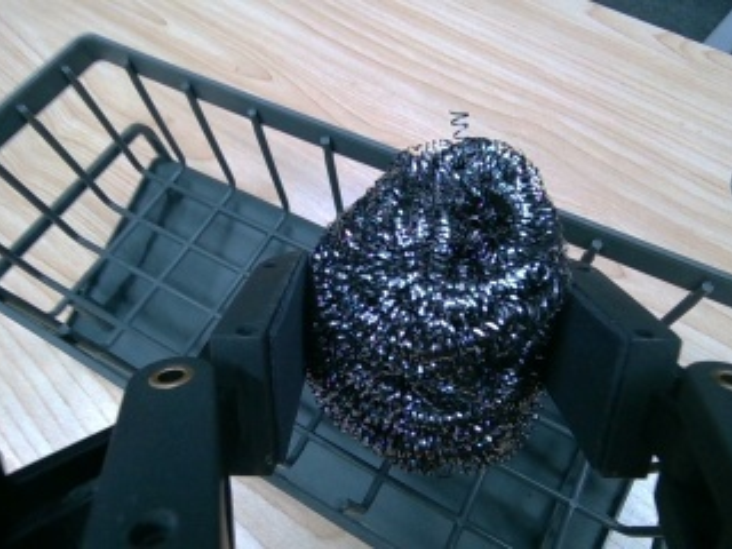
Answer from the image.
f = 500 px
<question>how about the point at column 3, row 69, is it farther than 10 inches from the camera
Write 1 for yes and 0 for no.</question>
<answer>1</answer>
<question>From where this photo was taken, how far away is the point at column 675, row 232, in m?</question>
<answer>It's roughly 0.237 metres from the lens.</answer>
